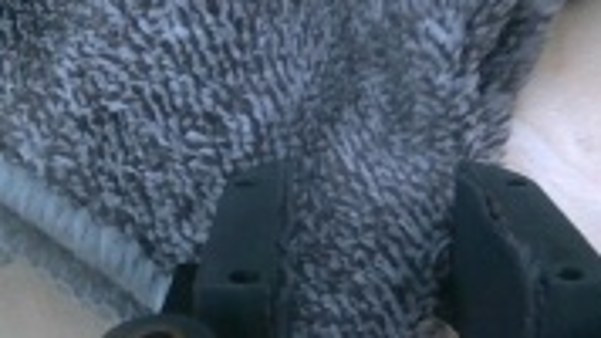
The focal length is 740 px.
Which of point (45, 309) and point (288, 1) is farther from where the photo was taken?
point (45, 309)

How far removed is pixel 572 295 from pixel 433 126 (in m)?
0.033

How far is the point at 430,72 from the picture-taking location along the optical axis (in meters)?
0.096

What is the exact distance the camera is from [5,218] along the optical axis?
0.096 meters

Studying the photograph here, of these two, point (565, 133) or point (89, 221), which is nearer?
point (89, 221)

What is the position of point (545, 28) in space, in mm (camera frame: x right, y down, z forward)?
(34, -20, 103)

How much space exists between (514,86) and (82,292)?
0.222ft

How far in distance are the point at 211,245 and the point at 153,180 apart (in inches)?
0.79

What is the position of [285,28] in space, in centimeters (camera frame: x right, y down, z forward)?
(-0.2, -1.9, 9.9)

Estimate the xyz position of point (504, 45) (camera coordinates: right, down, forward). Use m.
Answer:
(0.028, -0.017, 0.101)

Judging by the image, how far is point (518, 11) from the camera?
0.331 ft

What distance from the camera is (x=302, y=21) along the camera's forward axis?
0.329 feet

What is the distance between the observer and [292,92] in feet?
0.319

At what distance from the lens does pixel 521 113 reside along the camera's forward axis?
13.1 cm

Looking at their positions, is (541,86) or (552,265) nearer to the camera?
(552,265)

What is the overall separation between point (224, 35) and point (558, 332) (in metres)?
0.055

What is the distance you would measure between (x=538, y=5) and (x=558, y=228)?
0.037m

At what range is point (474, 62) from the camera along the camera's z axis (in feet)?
0.317

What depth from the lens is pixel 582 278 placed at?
70 mm

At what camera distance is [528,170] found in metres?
0.128

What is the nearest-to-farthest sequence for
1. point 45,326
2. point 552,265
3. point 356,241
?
1. point 552,265
2. point 356,241
3. point 45,326

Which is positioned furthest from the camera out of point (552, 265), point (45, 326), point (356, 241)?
point (45, 326)

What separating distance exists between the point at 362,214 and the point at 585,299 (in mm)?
31
